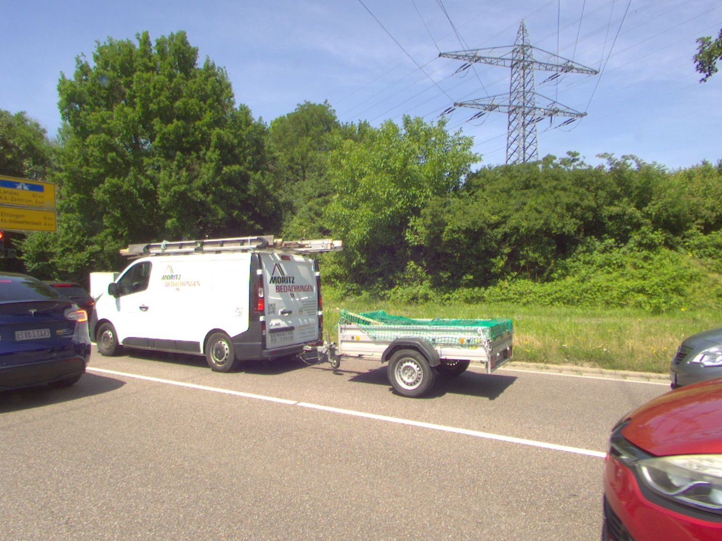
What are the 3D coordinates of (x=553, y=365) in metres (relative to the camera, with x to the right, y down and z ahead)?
(3.29, 1.57, 8.22)

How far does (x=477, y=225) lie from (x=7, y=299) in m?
14.8

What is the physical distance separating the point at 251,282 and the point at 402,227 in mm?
13679

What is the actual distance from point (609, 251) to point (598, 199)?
8.04ft

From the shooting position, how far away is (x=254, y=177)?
79.6 feet

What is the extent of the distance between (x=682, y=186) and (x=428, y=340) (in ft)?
66.5

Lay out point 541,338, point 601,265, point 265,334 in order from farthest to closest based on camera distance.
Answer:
point 601,265 > point 541,338 > point 265,334

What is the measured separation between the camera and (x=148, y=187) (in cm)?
2299

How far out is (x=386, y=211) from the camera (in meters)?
18.6

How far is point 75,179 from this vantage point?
24806 millimetres

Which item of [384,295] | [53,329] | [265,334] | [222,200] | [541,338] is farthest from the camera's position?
[222,200]

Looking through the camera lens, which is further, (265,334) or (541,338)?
(541,338)

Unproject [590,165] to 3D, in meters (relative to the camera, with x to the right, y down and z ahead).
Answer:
(8.75, -3.86, 18.45)

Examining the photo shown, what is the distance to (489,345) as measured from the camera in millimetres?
5740

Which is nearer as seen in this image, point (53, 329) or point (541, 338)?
point (53, 329)

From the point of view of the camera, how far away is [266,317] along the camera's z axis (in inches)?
290

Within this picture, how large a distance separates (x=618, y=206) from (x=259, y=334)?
16.3 meters

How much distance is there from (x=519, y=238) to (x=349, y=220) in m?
7.24

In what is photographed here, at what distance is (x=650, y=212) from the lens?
17789mm

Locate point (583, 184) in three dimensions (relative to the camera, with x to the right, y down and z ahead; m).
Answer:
(8.64, -3.21, 18.82)

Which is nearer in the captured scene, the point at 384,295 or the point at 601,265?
the point at 601,265

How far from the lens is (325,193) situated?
27.4 metres

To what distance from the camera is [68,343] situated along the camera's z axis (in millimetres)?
5697
